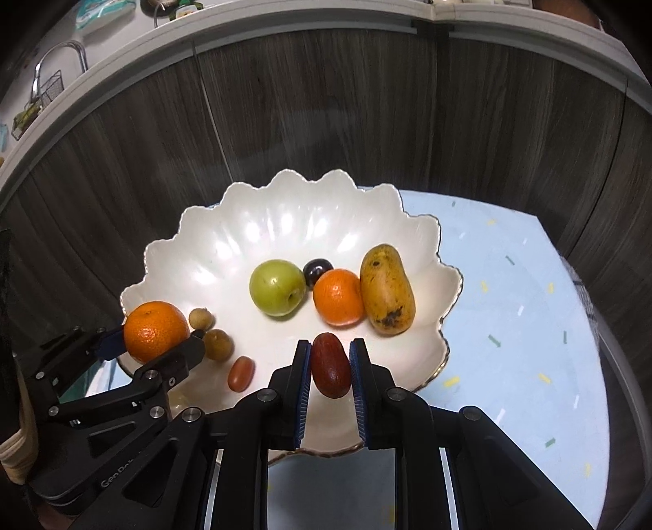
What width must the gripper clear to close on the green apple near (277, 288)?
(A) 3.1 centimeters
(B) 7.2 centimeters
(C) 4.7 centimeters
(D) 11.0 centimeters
(C)
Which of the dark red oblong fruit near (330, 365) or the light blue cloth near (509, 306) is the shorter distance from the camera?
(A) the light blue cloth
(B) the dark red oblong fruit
(B)
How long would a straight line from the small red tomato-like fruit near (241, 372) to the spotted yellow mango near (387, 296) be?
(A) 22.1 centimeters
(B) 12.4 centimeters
(B)
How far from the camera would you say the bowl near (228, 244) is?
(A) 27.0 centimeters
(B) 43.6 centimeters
(A)
